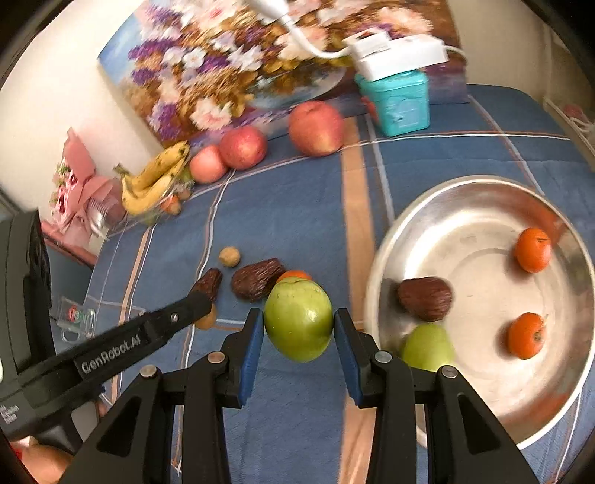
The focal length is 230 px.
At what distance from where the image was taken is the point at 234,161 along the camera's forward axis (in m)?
0.32

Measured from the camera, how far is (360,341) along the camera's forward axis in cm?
8.5

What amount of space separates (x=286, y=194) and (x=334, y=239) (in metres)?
0.09

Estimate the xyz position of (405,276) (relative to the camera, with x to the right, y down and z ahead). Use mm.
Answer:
(87, 16, 166)

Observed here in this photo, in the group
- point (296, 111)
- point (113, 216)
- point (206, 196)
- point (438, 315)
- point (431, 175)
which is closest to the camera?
point (438, 315)

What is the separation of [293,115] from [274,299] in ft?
0.79

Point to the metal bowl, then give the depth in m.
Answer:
(483, 194), 0.148 m

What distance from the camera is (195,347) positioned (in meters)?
0.23

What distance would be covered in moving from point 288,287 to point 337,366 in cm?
9.9

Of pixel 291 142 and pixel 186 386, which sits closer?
pixel 186 386

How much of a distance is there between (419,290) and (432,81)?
308 mm

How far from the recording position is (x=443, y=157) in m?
0.20

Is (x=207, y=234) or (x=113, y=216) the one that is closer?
(x=207, y=234)

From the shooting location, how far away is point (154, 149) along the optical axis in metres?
0.45

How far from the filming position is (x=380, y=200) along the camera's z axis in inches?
8.11

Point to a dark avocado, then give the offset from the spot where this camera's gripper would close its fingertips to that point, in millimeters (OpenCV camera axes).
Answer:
[425,298], offset (88, -7, 9)

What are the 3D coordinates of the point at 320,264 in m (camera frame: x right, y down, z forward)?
(0.022, 0.008, 0.210)

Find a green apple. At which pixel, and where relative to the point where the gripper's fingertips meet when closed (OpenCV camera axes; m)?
(428,348), offset (0.081, 0.022, -0.012)

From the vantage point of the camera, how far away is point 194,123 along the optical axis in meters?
0.34

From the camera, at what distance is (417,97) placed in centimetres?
19.1
